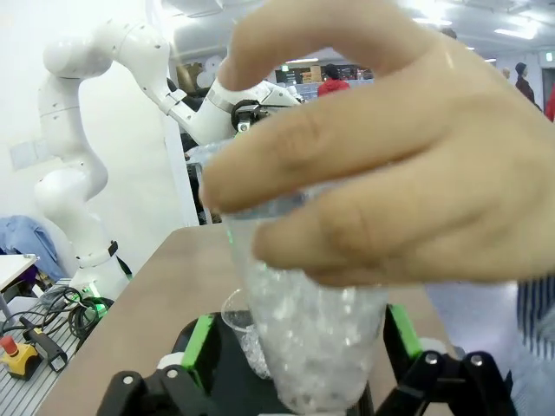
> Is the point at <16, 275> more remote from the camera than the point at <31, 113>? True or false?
False.
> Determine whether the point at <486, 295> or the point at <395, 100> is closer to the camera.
The point at <395, 100>.
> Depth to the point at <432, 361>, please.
8.5 centimeters.
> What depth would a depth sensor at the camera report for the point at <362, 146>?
7.5 centimeters.
